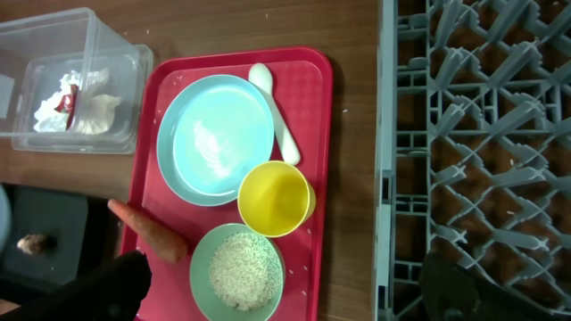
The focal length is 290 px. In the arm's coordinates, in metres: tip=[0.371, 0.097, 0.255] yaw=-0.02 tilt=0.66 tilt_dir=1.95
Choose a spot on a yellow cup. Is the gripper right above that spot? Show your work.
Yellow cup: pixel (277, 194)
Spot straight below the gripper: (347, 226)
Error right in the image ≈ -0.084 m
Error up in the image ≈ 0.037 m
Image right, in the arm's axes = (cos(yaw), sin(yaw)) = (cos(-0.02), sin(-0.02)) = (1.000, -0.020)
Image up, in the arm's axes = (-sin(yaw), cos(yaw)) = (0.020, 1.000)
Move = error right · image right + error up · image up = -0.084 · (1.000, -0.020) + 0.037 · (0.020, 1.000) = (-0.083, 0.039) m
New position = tip + move = (0.371, 0.097) + (-0.083, 0.039) = (0.288, 0.136) m
Length of the move = √((-0.083)² + 0.039²) = 0.092 m
Lined up (within 0.02 m)? 0.092 ≥ 0.02, so no
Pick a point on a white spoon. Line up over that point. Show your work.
White spoon: pixel (260, 78)
Spot straight below the gripper: (347, 226)
Error right in the image ≈ -0.109 m
Error up in the image ≈ 0.196 m
Image right, in the arm's axes = (cos(yaw), sin(yaw)) = (cos(-0.02), sin(-0.02)) = (1.000, -0.020)
Image up, in the arm's axes = (-sin(yaw), cos(yaw)) = (0.020, 1.000)
Move = error right · image right + error up · image up = -0.109 · (1.000, -0.020) + 0.196 · (0.020, 1.000) = (-0.105, 0.198) m
New position = tip + move = (0.371, 0.097) + (-0.105, 0.198) = (0.266, 0.295) m
Length of the move = √((-0.105)² + 0.198²) = 0.224 m
Lined up before the move (within 0.02 m)? 0.224 ≥ 0.02, so no
